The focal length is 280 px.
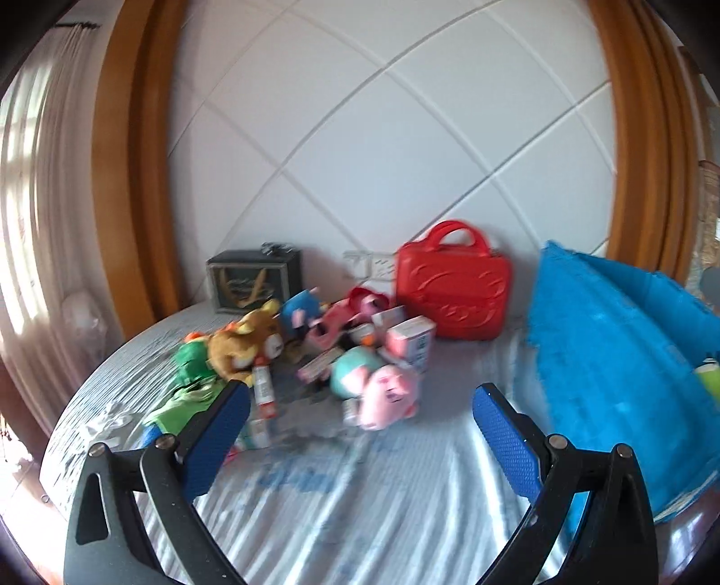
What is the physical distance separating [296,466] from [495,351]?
1.750 ft

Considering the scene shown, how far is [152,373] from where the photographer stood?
0.529 m

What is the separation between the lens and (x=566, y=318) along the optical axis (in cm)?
37.1

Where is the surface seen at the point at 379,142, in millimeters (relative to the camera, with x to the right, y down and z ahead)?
(55, -437, 658)

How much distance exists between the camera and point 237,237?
0.830 meters

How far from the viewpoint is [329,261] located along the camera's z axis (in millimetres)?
825

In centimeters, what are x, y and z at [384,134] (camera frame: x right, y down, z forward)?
(6.8, -45.7, 64.8)

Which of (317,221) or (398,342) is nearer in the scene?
(398,342)

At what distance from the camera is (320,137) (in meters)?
0.670

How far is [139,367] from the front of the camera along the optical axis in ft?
1.770

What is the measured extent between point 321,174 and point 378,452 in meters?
0.696

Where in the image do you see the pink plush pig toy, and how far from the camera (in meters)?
[389,395], 0.423 meters

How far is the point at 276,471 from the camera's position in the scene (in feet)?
1.182

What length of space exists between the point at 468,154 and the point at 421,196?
7.34 inches

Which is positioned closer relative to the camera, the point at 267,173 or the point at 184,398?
the point at 184,398

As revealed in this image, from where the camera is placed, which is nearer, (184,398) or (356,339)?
(184,398)

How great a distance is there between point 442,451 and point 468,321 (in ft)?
1.147

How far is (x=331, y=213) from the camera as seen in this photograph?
76.3cm
